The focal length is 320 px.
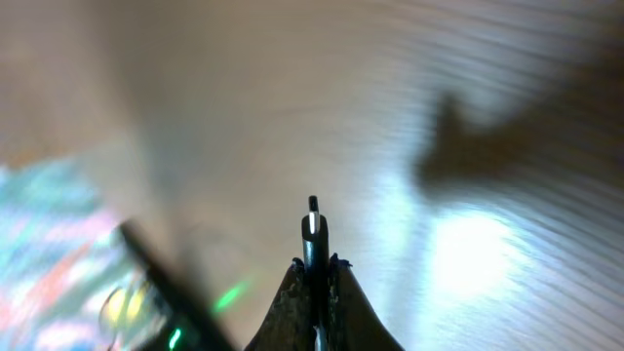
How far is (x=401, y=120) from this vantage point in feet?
0.330

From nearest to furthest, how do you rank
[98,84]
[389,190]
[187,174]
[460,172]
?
[460,172], [389,190], [187,174], [98,84]

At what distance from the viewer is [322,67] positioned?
0.114 meters

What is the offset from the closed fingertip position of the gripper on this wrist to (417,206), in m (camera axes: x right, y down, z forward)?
(0.038, -0.024, 0.014)

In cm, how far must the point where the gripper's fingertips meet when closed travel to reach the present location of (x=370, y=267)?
5.2

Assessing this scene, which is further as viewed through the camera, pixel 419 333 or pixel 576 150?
pixel 419 333

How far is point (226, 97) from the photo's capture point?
0.162 m

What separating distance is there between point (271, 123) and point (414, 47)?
7.5cm

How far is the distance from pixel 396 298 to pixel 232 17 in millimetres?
140

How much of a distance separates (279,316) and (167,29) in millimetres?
173

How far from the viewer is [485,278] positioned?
10.2 centimetres

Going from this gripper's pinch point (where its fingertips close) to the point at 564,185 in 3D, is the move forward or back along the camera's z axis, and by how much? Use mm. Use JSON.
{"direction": "back", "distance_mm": 17}

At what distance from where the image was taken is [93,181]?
53.0 cm

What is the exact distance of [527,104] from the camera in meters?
0.076

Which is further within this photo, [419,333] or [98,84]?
[98,84]

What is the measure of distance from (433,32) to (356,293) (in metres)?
0.070

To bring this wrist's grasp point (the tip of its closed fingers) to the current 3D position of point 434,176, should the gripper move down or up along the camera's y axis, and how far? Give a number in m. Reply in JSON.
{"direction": "up", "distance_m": 0.034}

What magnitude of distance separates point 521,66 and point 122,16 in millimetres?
234

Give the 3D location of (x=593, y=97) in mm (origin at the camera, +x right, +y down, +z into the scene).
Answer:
(61, -16, 68)

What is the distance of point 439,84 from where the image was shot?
0.290ft

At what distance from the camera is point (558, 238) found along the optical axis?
0.272 feet

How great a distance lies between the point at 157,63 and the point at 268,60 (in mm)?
109

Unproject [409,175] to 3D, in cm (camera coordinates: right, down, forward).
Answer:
(3.4, 0.0, 10.7)

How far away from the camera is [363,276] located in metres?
0.144

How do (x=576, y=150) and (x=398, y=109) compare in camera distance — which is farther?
(x=398, y=109)

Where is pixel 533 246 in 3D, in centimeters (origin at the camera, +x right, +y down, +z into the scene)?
(6.3, 2.0, 8.8)

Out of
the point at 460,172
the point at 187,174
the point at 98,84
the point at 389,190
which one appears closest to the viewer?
the point at 460,172
